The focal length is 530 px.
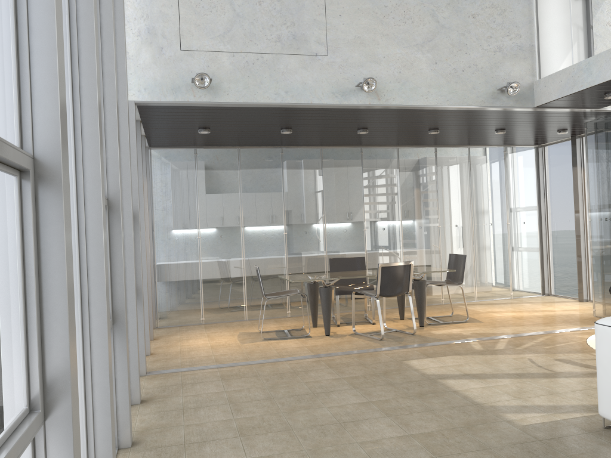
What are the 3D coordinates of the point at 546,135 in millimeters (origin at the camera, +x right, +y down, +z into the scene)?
(3821, -1482, 8397)

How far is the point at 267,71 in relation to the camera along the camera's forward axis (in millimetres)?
5518

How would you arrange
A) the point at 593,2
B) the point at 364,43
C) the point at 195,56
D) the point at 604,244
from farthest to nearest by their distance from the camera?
the point at 604,244 → the point at 593,2 → the point at 364,43 → the point at 195,56

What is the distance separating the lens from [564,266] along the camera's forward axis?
9.11 metres

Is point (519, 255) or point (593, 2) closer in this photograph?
point (593, 2)

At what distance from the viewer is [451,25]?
604 centimetres

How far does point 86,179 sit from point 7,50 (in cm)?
104

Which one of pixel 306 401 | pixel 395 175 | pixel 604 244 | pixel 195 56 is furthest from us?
pixel 395 175

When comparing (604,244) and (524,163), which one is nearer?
(604,244)

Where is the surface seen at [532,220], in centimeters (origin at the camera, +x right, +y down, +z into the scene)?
(405, -15, 945)

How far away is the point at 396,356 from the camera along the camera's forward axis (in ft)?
18.1

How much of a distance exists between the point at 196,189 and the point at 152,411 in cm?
441

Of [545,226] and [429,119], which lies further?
[545,226]

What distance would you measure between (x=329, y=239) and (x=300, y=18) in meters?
3.81

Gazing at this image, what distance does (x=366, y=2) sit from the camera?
5794 mm

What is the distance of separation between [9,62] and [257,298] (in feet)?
22.6

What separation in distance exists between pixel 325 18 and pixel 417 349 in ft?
12.2

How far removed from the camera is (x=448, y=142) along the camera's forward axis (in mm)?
8627

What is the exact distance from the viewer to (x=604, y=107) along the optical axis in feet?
21.1

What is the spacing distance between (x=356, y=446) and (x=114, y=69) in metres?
2.84

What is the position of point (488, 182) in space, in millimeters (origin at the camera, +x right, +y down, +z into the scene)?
(3189, -806, 9228)

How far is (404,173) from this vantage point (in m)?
8.87

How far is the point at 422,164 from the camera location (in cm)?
892
